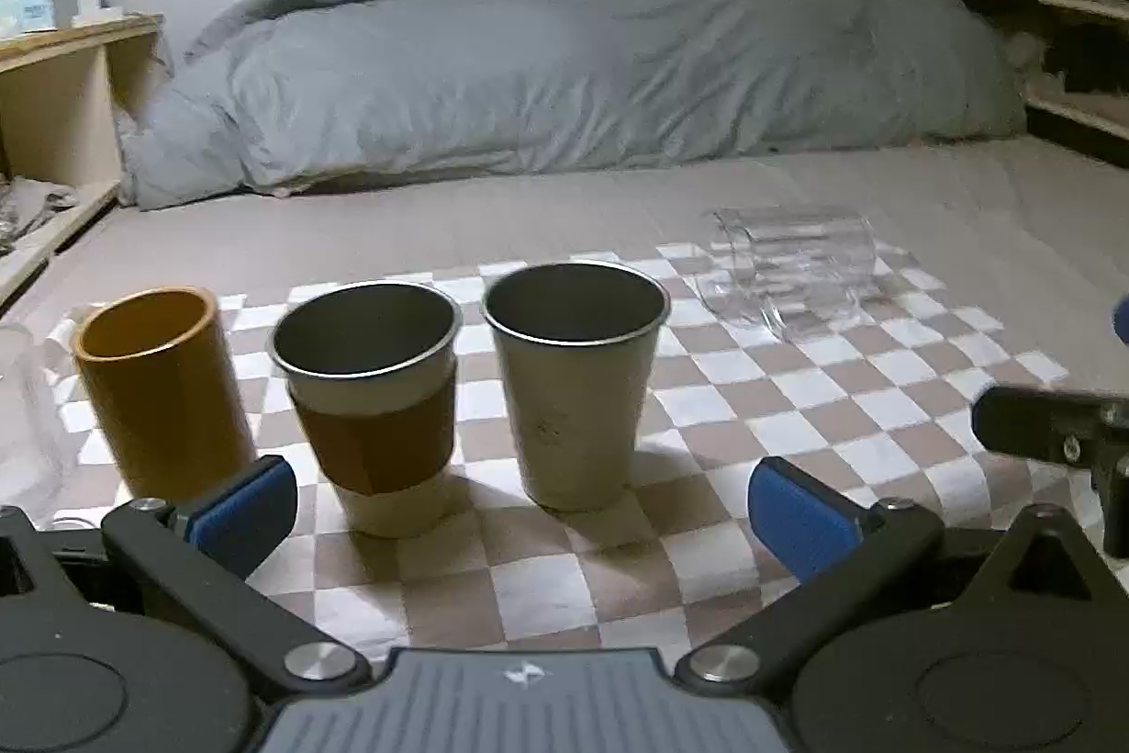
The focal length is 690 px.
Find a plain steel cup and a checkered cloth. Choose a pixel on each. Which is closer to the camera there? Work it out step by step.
Plain steel cup: at (571, 381), depth ~ 28.4 cm
Checkered cloth: at (708, 421), depth ~ 38.7 cm
Comparison: 28.4 < 38.7
Closer: plain steel cup
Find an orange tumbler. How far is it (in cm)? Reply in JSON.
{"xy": [161, 381], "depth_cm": 24.8}
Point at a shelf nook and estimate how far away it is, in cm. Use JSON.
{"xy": [1076, 36], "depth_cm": 125.6}
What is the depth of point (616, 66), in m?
1.179
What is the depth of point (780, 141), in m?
1.207
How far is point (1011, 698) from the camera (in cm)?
4.5
